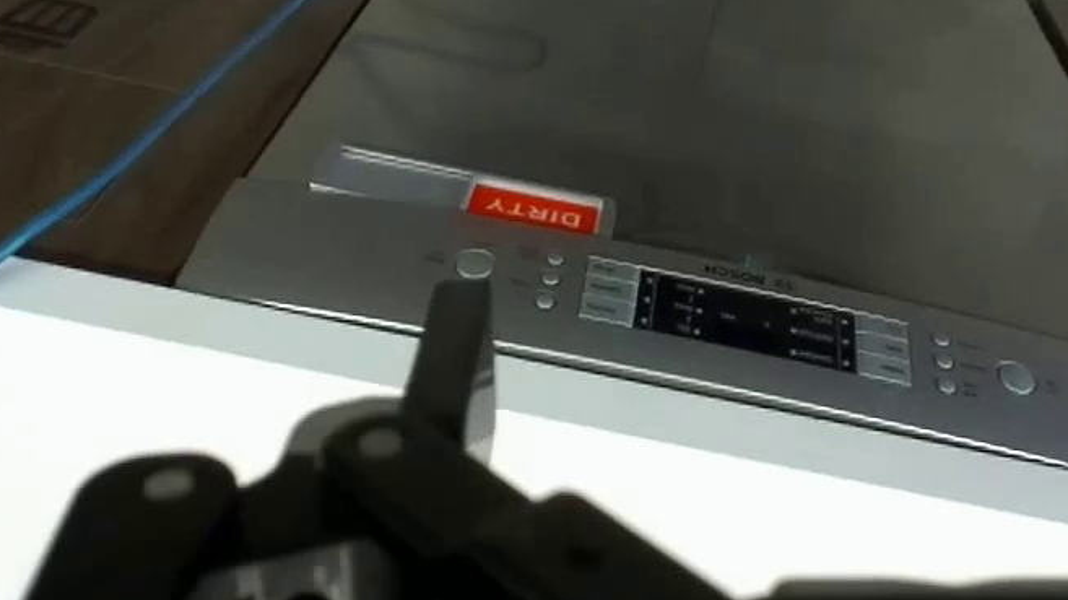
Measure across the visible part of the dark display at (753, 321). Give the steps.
Real size ~ 11.8 cm
Edges: (637, 297), (853, 342)
Size in pixels = sqrt((853 - 637)**2 + (342 - 297)**2) = 221 px
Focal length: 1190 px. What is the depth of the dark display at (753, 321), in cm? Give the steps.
Depth = focal length * real size / size in pixels = 1190 * 11.8 / 221 = 63.5 cm
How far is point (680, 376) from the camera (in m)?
0.60
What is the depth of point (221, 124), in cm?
74.9
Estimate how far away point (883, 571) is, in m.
0.59
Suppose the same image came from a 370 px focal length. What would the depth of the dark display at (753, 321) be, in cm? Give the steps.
Depth = focal length * real size / size in pixels = 370 * 11.8 / 221 = 19.8 cm
